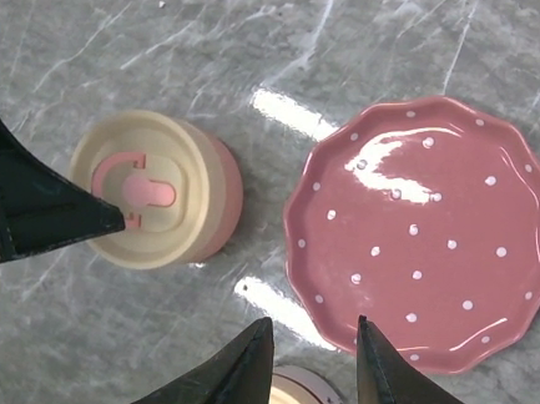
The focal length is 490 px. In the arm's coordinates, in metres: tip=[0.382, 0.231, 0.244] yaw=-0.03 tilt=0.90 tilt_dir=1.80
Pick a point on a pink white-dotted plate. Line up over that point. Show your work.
Pink white-dotted plate: pixel (424, 210)
Where the gripper would land: (418, 289)
Offset right in the image ≈ 0.004 m
Offset up in the image ≈ 0.058 m
Image right, in the arm's axes = (cos(yaw), sin(yaw)) = (cos(-0.03), sin(-0.03)) = (1.000, -0.030)
Image up, in the arm's axes = (-sin(yaw), cos(yaw)) = (0.030, 1.000)
Move = offset right * image right + offset up * image up = 0.004 * (1.000, -0.030) + 0.058 * (0.030, 1.000) = (0.006, 0.058) m
Goal = tip + move = (0.382, 0.231) + (0.006, 0.058) = (0.388, 0.289) m
Length of the move = sqrt(0.006^2 + 0.058^2) = 0.058 m
Lined up already (within 0.02 m)? 0.058 >= 0.02, so no
